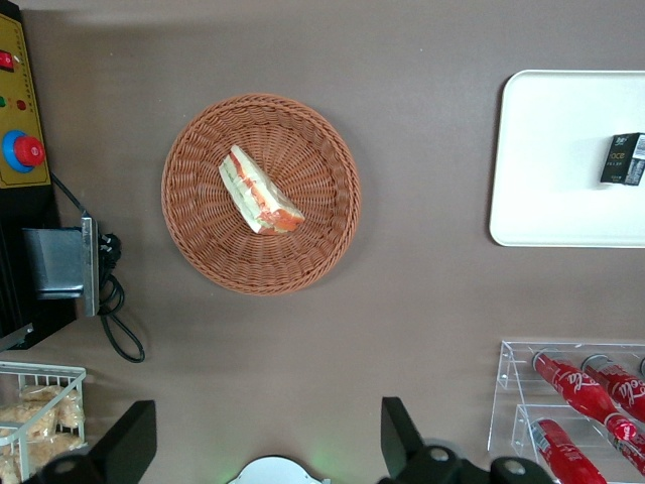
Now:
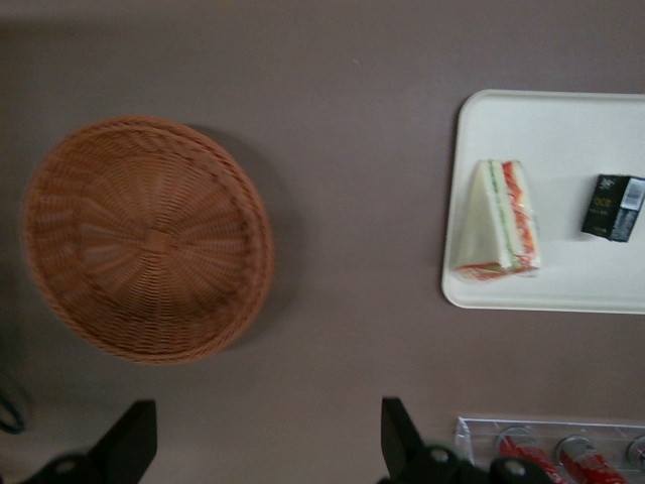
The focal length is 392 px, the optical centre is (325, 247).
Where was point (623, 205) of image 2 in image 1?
[634, 156]
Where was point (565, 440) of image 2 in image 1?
[590, 358]
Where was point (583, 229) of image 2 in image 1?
[601, 179]
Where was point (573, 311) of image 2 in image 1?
[595, 247]
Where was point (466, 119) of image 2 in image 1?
[508, 93]
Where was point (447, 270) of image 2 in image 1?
[493, 216]
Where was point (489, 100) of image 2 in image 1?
[527, 77]
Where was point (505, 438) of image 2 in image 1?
[540, 357]
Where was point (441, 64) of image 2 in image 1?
[488, 50]
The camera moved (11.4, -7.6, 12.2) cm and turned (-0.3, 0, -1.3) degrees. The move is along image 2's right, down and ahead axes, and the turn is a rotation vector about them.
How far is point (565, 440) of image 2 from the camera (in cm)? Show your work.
In image 1: (590, 358)
Lens distortion: small
With the camera's turn undone = (590, 358) rotated by (0.3, 0, 1.3) degrees = (587, 362)
Shift in y = 362 - 440 = -78 px
Pixels from centre = 362 - 247 = 115 px
Depth = (focal length × move down - pixels from centre × move ahead) / shift = (392 × (-7.6) - 115 × 12.2) / (-78) = (-2979.2 - 1403) / (-78) = -4382.2 / (-78) = 56.2 cm
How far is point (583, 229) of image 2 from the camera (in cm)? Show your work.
In image 1: (601, 179)
Lens distortion: small
With the camera's turn undone = (601, 179) rotated by (0.3, 0, 1.3) degrees = (603, 183)
Shift in y = 183 - 229 = -46 px
Pixels from centre = 183 - 247 = -64 px
Depth = (focal length × move down - pixels from centre × move ahead) / shift = (392 × (-7.6) - (-64) × 12.2) / (-46) = (-2979.2 - (-780.8)) / (-46) = -2198.4 / (-46) = 47.8 cm
